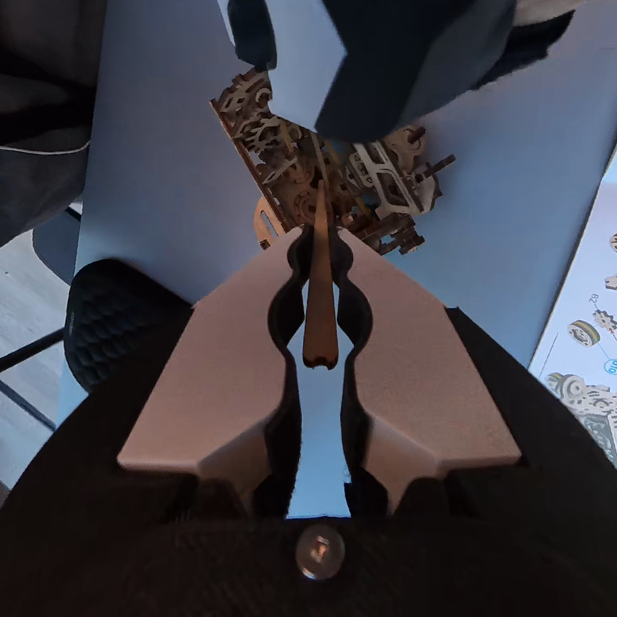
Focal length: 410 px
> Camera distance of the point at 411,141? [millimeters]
Estimated at 170 millimeters.
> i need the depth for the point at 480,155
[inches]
Around 7.2 inches.
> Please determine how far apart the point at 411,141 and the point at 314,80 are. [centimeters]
Somewhere around 10.6 centimeters.
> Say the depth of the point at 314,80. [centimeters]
Its depth is about 7.8 centimeters.
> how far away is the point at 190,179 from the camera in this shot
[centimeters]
Looks like 26.3 centimeters.
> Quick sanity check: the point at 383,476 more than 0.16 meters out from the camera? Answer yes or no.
no
